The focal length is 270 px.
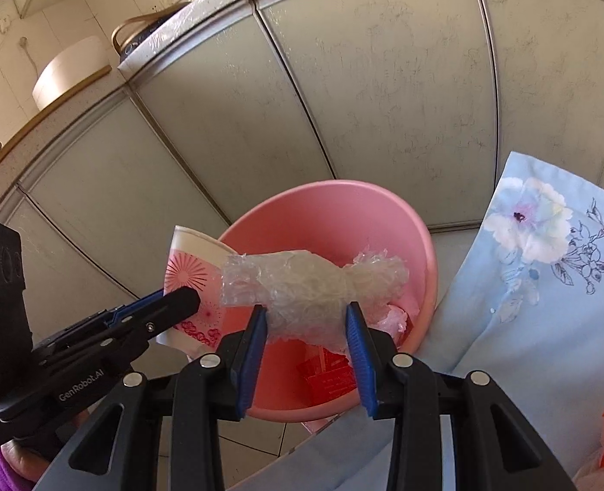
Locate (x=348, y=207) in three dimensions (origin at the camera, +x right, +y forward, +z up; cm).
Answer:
(4.7, 26.6, 3.8)

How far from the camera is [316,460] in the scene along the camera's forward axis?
11.6cm

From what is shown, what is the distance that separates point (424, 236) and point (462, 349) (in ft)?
0.272

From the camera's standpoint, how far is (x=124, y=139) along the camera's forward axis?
0.485m

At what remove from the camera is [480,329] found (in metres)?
0.130

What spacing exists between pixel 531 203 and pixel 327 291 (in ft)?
0.611

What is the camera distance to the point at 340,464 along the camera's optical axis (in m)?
0.112

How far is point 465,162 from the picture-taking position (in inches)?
19.53

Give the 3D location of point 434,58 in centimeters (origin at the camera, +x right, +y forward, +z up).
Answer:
(23.5, 34.4, 33.3)

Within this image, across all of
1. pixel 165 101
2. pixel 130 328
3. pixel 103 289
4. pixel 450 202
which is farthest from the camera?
pixel 450 202

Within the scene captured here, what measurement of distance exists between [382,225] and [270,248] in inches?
5.27

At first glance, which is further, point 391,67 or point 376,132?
point 376,132

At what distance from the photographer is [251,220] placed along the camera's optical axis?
28.7 centimetres

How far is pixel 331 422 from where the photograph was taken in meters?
0.130

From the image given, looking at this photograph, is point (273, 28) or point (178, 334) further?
point (273, 28)

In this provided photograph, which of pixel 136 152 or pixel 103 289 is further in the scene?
pixel 136 152

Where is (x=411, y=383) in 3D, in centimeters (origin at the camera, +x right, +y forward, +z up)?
(3.0, 6.2, -3.8)

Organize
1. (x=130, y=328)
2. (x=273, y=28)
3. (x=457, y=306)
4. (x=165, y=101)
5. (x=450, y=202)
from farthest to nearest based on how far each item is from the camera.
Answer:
(x=450, y=202), (x=165, y=101), (x=273, y=28), (x=457, y=306), (x=130, y=328)

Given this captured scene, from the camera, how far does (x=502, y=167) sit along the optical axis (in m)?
0.471

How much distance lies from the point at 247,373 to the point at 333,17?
0.503 meters

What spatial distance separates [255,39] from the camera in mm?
380

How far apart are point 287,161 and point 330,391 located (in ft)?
1.644

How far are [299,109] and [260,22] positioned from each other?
0.660 feet
